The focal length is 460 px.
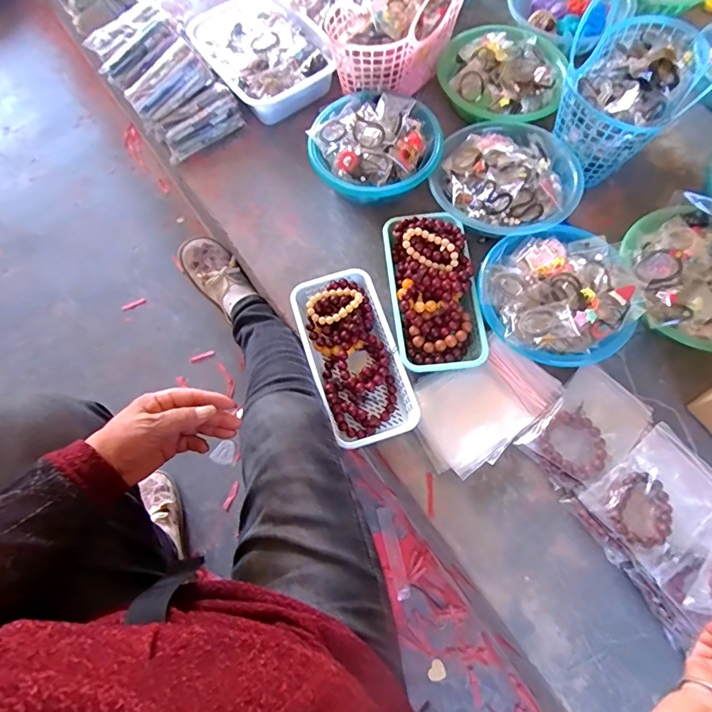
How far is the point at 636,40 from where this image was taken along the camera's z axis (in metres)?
0.758

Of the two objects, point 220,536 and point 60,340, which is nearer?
point 220,536

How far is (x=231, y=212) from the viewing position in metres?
0.843

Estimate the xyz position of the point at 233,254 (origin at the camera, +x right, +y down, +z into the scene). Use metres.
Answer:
(-0.227, -0.189, 0.850)

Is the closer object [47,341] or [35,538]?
[35,538]

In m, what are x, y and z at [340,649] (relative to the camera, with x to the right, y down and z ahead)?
(-0.013, 0.239, 0.372)

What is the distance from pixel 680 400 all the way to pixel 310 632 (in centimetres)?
63.4

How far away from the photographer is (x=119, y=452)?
1.325 ft

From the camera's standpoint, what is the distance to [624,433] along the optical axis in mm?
630

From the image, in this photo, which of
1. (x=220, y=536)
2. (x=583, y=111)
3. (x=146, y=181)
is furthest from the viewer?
(x=146, y=181)

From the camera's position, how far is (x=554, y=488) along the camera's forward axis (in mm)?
634

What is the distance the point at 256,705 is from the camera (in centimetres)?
24.3

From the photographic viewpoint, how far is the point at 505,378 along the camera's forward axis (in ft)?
2.154

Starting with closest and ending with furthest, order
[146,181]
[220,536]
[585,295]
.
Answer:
[585,295]
[220,536]
[146,181]

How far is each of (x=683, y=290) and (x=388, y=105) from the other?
545 mm

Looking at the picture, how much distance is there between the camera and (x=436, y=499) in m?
0.640

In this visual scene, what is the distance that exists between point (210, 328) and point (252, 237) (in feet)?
0.778

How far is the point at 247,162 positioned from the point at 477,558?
794 mm

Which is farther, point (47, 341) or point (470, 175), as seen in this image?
point (47, 341)

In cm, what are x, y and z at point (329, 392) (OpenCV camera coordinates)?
(-3.7, 5.2, 65.6)

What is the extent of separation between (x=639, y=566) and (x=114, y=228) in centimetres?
119.1

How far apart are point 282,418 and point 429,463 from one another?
9.76 inches

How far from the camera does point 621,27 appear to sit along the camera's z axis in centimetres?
77.2
